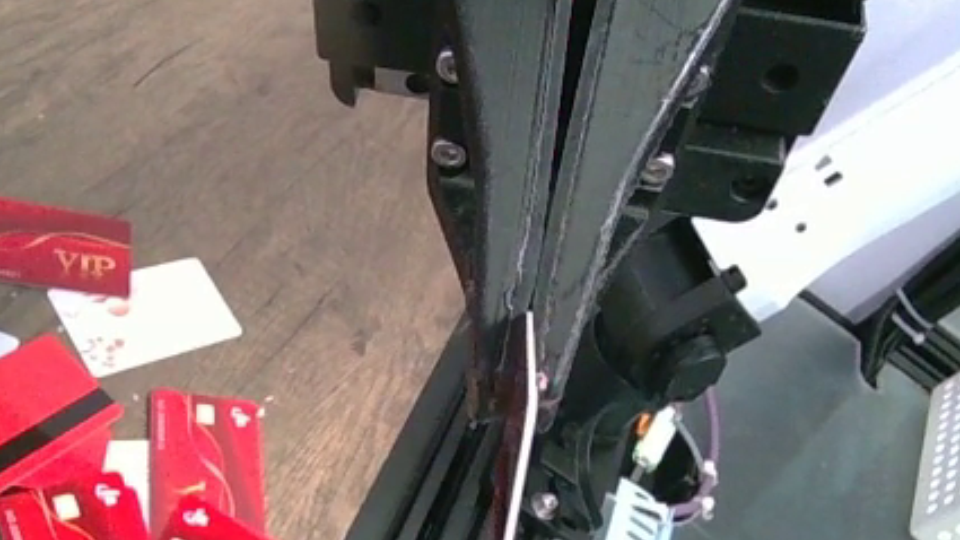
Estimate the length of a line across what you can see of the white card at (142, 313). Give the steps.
Physical span ≈ 8.3 cm
Opposite edges: (67, 336), (217, 292)
Span in pixels = √((217 − 67)² + (336 − 292)²) = 156 px
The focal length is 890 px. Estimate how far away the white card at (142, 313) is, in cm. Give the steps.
Depth = focal length × physical span / span in pixels = 890 × 8.3 / 156 = 47.4 cm
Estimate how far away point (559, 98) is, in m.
0.13
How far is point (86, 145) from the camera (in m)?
0.50
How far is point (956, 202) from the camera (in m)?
0.71
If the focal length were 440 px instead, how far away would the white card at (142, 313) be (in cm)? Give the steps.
Depth = focal length × physical span / span in pixels = 440 × 8.3 / 156 = 23.4 cm
